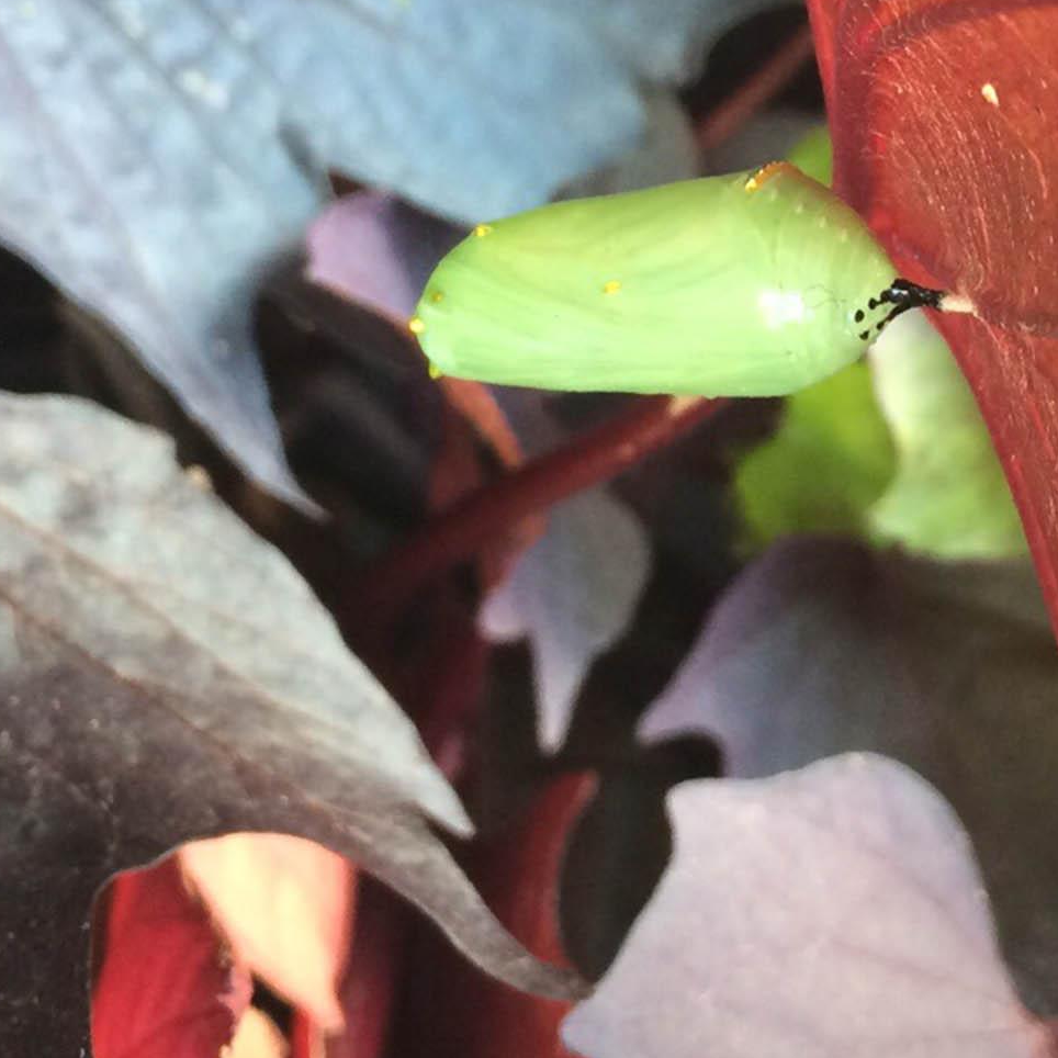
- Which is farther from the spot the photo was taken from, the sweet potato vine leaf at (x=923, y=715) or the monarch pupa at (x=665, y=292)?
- The sweet potato vine leaf, by depth.
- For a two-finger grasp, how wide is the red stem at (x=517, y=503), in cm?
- 0.3 cm or so.
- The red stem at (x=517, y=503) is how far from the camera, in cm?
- Close to 13.6 cm.
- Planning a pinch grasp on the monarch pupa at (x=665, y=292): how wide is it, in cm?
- 1.0 cm
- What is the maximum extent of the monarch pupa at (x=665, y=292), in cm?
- 2.6 cm.
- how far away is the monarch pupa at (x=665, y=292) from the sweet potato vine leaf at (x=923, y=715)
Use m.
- It comes to 0.055 m.
